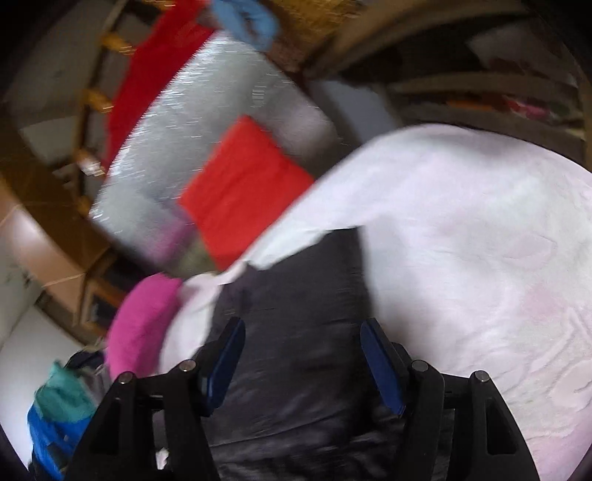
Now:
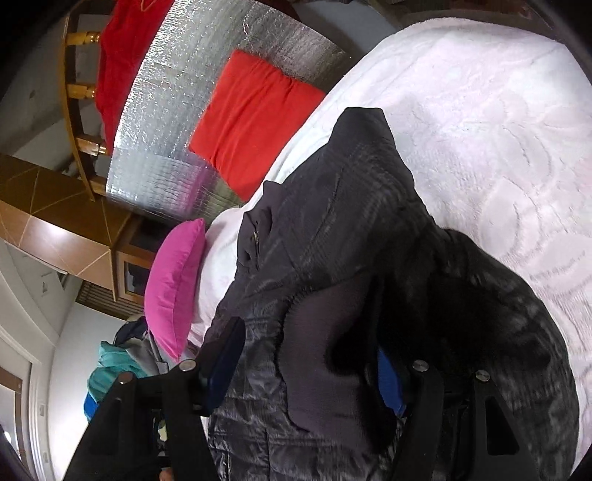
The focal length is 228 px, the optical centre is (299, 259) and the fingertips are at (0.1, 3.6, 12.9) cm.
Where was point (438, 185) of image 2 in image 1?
[399, 307]
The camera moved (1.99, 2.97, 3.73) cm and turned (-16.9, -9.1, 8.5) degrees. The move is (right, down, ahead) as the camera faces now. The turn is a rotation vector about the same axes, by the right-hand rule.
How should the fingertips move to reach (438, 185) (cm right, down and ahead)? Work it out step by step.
In image 1: (399, 307)
Lens distortion: too large to triangulate
Depth by eye ~ 14.4 cm
Right of the camera ~ 10.7 cm
Down from the camera ~ -5.7 cm
Offset = (right, down, depth) - fingertips = (10.7, -5.7, 14.4) - (0.1, 3.6, 12.9) = (10.6, -9.3, 1.5) cm
Between the fingers? no
